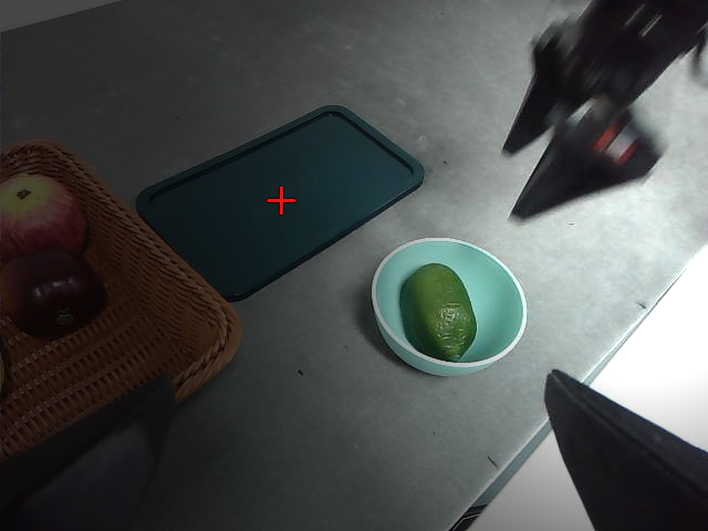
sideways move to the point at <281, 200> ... Left by 8.2 cm.
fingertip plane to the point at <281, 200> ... 39.0 cm.
